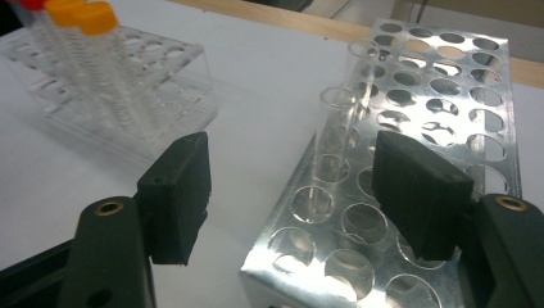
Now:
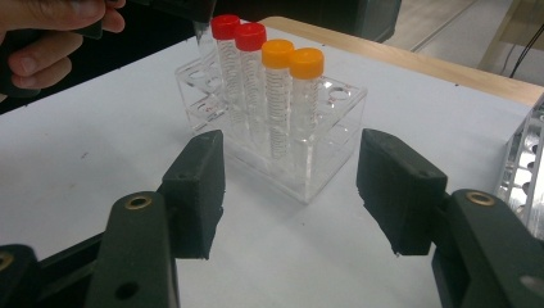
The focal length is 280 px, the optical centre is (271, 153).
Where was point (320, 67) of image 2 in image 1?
[111, 20]
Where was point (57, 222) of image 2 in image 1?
out of view
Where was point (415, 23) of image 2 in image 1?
out of view
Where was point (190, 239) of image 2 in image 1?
on the gripper
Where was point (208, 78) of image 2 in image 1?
[33, 51]
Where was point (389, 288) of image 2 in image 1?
[234, 232]
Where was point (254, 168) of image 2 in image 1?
[114, 143]
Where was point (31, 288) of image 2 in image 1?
on the gripper
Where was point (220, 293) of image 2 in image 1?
hidden
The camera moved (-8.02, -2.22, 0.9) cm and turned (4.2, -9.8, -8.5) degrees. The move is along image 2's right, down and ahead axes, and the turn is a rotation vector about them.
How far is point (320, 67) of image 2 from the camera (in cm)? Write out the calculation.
In image 1: (111, 20)
Lens distortion: small
Corrected for the turn = (111, 20) rotated by (-4.2, 9.8, 8.5) degrees = (190, 36)
Disparity in x = 190 - 320 = -130 px
Pixels from centre = 190 - 271 = -81 px
Depth = (focal length × move right - pixels from centre × move ahead) / disparity = (280 × (-8.02) - (-81) × 0.9) / (-130) = (-2245.6 - (-72.9)) / (-130) = -2172.7 / (-130) = 16.7 cm
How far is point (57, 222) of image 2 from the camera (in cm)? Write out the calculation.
In image 1: out of view, so can't triangulate
Depth ≈ 23.1 cm
